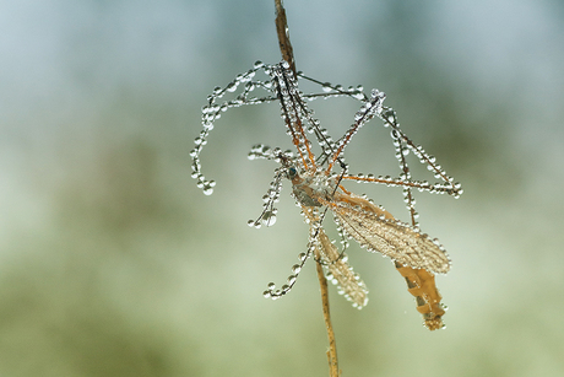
Length of the crane fly (longest side) in centimeters?
2.6 cm

How far away from the viewer does the crane fly sit in centimeters?
3.3 cm

Any idea how wide the crane fly is in centimeters?
1.8 cm

